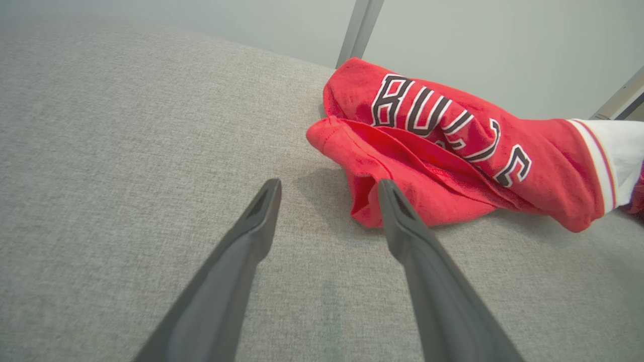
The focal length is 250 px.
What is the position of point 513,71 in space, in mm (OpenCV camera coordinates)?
(610, -321, 750)

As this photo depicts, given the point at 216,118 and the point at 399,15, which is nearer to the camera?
the point at 216,118

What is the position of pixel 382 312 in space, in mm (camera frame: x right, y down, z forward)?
(37, 84, 145)

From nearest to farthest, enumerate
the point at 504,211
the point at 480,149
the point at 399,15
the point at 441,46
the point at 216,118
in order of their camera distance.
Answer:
the point at 480,149 → the point at 216,118 → the point at 504,211 → the point at 399,15 → the point at 441,46

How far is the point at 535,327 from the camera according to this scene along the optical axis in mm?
165

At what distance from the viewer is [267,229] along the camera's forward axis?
0.273ft

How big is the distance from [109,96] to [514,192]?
0.356 metres

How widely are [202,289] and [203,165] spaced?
5.23 inches

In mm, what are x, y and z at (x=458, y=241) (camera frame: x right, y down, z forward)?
(110, 54, 193)

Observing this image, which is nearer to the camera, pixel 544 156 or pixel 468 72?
pixel 544 156

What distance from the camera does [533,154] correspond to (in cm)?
19.8

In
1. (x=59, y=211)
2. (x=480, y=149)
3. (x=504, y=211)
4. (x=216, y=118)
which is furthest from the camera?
(x=504, y=211)

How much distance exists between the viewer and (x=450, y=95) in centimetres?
20.7

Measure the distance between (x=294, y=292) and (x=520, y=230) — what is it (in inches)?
8.66

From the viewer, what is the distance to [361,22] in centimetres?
64.9

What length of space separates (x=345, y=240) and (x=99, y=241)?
0.465 feet

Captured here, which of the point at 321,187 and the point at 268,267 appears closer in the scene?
the point at 268,267

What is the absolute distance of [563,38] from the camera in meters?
0.682

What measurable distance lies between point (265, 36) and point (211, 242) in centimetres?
65.3

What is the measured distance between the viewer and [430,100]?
19.6cm

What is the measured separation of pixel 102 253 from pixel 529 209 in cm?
32.3

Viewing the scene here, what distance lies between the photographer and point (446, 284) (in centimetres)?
6.3

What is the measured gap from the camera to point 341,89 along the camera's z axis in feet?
0.739
